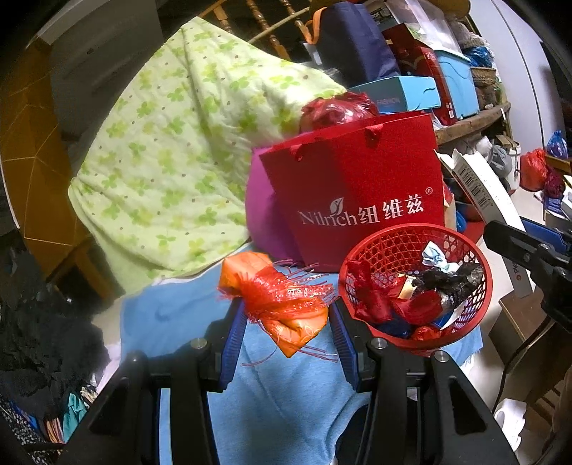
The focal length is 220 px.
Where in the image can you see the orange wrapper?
[297,322]

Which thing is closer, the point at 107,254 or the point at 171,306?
the point at 171,306

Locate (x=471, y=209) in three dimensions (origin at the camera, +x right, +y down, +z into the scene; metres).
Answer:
(1.076, -0.211, 0.915)

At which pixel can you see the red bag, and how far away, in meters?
(358, 186), 0.349 meters

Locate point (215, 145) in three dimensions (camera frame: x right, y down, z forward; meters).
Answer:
(-0.340, -0.483, 0.943)

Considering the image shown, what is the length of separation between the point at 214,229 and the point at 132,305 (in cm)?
54.0

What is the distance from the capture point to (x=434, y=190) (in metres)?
0.321

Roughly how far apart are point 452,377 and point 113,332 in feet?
3.605

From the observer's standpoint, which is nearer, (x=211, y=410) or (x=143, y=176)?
(x=211, y=410)

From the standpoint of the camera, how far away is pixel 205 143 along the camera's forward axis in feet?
3.307

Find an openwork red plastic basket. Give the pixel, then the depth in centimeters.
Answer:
[465, 250], 27.8 centimeters

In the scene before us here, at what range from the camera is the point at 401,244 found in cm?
37.9

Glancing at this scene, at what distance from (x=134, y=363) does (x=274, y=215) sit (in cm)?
56.7

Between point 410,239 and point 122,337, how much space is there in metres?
1.006

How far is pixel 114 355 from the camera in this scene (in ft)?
1.980

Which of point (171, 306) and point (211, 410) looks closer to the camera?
point (211, 410)

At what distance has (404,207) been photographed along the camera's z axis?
1.160 feet

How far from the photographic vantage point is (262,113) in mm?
697

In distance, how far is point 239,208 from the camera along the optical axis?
1.086 m

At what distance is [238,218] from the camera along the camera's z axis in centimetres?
106.5
